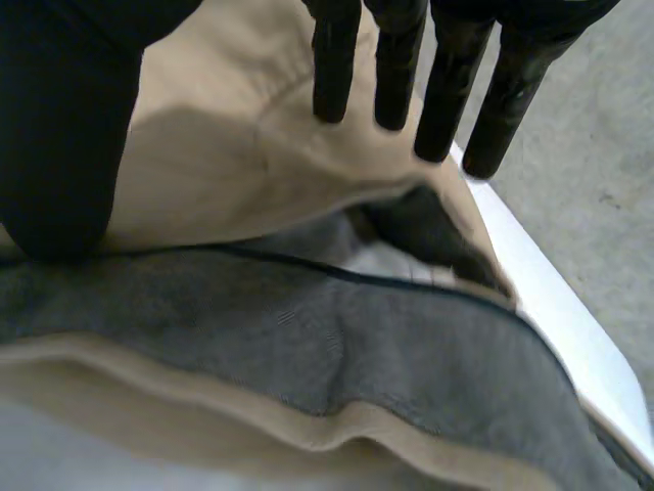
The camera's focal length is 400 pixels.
The depth of pixel (650, 294) is 540 mm.
Pixel (567, 134) appears at a camera distance of 533 mm.
The z-distance from the camera to pixel (636, 154) is 502 mm.
The straight-line distance between pixel (582, 94) and pixel (627, 57) is 56 mm.
